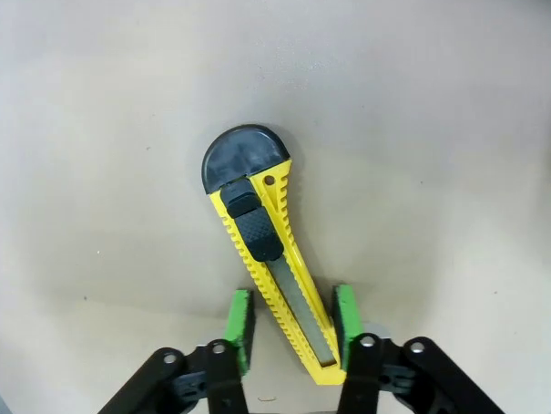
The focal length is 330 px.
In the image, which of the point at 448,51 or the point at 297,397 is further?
the point at 297,397

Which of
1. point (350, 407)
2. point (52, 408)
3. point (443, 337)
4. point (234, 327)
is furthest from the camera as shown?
point (52, 408)

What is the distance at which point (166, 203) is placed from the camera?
14.5 cm

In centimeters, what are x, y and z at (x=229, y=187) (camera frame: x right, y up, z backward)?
(-1.9, 0.8, -13.2)

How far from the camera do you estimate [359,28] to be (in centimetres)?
12.0

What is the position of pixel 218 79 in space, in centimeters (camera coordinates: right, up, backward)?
(-2.4, 5.3, -12.8)

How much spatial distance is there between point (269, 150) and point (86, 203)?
0.316 feet

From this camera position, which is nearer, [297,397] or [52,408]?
[297,397]

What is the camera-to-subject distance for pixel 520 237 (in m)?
0.147

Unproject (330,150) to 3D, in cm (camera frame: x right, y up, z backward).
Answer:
(2.3, 2.4, -13.7)

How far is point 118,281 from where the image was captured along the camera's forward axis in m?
0.159

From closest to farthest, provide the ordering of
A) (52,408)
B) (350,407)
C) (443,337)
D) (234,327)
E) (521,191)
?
(350,407)
(234,327)
(521,191)
(443,337)
(52,408)

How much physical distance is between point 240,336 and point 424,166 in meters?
0.107

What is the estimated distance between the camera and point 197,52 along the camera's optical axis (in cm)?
12.5

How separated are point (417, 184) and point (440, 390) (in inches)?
3.60

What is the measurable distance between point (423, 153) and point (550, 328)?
183 millimetres

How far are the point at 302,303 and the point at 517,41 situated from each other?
0.565ft

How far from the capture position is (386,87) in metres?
0.128

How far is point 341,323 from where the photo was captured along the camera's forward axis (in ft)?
0.392

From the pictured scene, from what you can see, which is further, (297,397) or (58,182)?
(297,397)

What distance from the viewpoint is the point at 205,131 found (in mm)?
135

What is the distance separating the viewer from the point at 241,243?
0.458 feet
